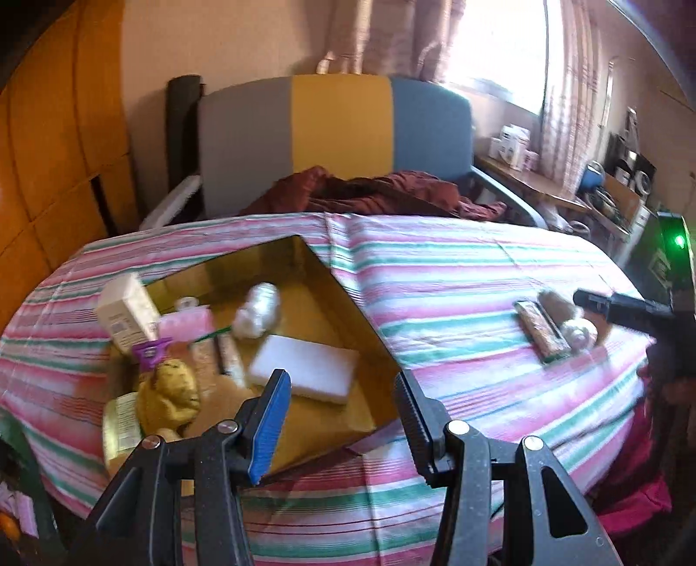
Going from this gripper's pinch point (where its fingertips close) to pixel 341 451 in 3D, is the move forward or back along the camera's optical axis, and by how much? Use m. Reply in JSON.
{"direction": "forward", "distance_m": 0.040}

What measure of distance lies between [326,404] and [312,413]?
1.7 cm

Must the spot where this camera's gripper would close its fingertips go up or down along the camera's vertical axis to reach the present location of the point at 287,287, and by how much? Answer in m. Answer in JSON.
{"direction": "up", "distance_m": 0.058}

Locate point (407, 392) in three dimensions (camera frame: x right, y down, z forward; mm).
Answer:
(25, 34, 98)

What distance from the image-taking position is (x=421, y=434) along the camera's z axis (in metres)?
0.075

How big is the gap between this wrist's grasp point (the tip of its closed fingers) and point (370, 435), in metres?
0.076

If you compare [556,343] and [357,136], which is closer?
[556,343]

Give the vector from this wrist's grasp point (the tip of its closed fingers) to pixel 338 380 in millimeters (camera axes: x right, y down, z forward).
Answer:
(-3, 33, 103)

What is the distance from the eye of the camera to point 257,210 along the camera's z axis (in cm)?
59.5

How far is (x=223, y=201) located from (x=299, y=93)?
51.6cm

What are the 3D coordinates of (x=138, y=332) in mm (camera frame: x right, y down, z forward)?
(-225, 31, 235)

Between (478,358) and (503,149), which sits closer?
(478,358)

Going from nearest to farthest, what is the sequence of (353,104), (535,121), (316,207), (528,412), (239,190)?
1. (528,412)
2. (316,207)
3. (353,104)
4. (239,190)
5. (535,121)

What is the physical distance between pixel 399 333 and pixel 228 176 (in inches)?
36.46

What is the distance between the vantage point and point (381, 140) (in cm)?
86.6

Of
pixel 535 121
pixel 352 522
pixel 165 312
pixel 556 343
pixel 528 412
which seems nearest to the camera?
pixel 352 522

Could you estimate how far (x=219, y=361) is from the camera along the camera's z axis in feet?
0.805

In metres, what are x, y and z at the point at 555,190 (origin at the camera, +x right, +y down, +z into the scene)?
(1.063, -0.569, 0.926)

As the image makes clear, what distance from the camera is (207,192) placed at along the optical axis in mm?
901

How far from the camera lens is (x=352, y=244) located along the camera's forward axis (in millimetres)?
454

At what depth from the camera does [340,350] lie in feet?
0.860

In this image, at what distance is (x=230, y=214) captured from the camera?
96.8cm

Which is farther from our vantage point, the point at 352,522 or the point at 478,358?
the point at 478,358

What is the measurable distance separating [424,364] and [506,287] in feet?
0.767

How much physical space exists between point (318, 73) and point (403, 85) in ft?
1.116

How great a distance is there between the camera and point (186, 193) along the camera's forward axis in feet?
2.498

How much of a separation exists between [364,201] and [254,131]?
0.587 meters
